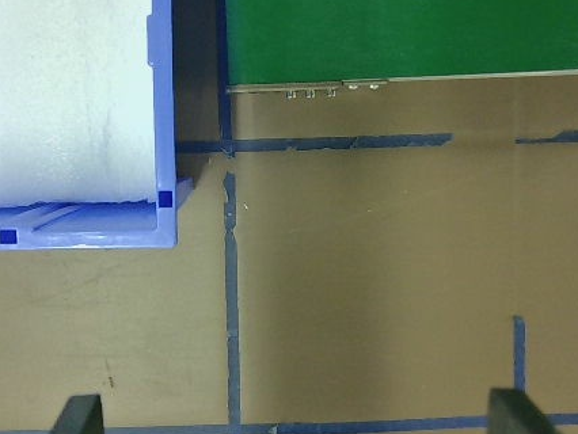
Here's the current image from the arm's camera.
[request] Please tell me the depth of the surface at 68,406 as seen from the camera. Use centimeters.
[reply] around 13.8 cm
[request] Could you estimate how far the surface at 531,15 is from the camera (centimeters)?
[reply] around 44.3 cm
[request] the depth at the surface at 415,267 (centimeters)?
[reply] around 53.2 cm
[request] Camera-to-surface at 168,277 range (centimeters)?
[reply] around 51.6 cm
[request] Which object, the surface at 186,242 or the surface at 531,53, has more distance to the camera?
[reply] the surface at 186,242
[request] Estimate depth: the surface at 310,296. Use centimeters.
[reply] around 52.8 cm
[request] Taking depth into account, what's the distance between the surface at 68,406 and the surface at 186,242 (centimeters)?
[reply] around 37.8 cm
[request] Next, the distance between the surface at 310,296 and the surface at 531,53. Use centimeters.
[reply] around 25.0 cm
